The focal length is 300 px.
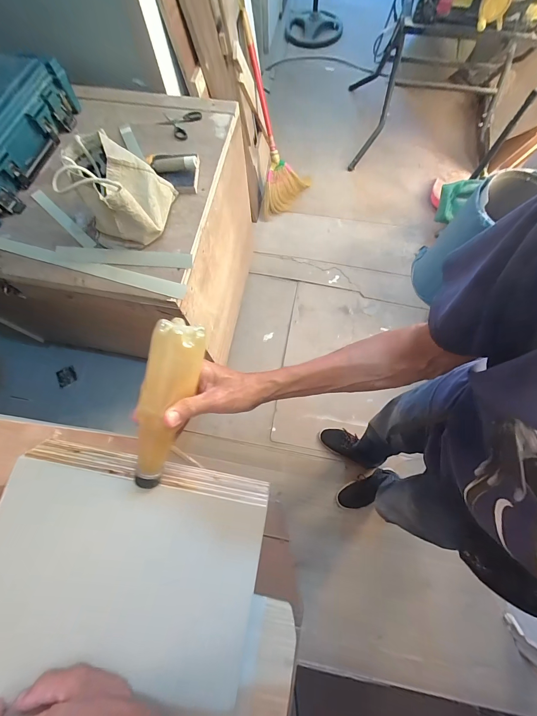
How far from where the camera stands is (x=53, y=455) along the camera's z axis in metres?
0.382

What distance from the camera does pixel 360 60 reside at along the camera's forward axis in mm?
2052

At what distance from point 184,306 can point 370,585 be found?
1357 mm

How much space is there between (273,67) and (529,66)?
56.65 inches

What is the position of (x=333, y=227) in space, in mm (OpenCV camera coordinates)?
(372, -746, 1719)

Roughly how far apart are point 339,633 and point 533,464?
1.381 metres

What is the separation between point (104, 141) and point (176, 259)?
26.8 centimetres

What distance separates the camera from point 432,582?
49.62 inches

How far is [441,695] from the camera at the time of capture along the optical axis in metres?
1.128

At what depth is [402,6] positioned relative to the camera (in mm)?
1357

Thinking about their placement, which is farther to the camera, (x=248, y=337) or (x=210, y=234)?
(x=248, y=337)

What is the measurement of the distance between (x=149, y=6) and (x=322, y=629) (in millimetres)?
2169

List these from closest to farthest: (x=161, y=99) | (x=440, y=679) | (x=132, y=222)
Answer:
(x=132, y=222), (x=161, y=99), (x=440, y=679)

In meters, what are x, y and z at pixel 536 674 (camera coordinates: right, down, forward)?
(1.005, 1.188, 1.128)

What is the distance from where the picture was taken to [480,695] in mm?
1126

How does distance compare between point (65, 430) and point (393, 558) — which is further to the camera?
point (393, 558)

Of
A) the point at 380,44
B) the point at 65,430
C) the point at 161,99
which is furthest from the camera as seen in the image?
the point at 380,44

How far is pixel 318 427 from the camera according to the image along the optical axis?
4.529ft

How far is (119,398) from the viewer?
1.674m

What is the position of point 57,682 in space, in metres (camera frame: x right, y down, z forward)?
(-0.204, 0.313, 0.290)

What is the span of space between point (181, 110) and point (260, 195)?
2.688ft

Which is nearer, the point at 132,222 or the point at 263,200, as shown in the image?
the point at 132,222

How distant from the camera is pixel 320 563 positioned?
1.269 meters
